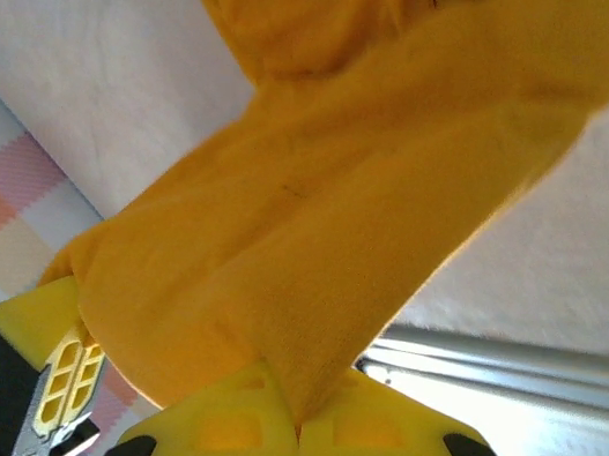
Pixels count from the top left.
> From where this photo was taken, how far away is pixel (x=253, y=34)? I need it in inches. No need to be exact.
Around 10 in
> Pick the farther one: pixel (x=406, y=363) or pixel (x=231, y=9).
Pixel (x=406, y=363)
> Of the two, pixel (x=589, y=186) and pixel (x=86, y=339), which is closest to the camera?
Pixel (x=86, y=339)
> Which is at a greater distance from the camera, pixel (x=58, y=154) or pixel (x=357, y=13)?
Pixel (x=58, y=154)
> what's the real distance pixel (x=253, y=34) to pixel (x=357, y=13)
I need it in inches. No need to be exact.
Around 3 in
